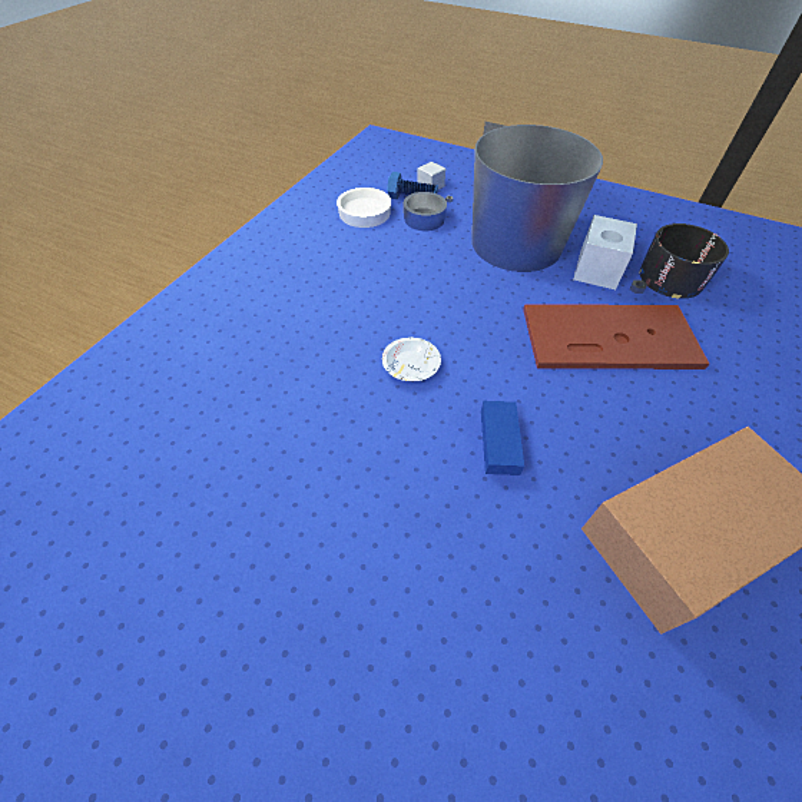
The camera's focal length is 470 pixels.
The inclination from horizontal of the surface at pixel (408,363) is 0°.
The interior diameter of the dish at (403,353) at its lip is 5 centimeters.
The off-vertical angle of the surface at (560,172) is 6°.
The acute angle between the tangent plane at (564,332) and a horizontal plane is 0°.
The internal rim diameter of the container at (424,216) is 5 centimeters.
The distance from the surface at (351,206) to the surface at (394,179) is 7 centimeters.
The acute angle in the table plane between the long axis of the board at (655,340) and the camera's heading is 89°.
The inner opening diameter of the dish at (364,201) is 7 centimeters.
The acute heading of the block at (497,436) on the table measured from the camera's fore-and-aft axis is 2°.
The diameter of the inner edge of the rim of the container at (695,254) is 7 centimeters.
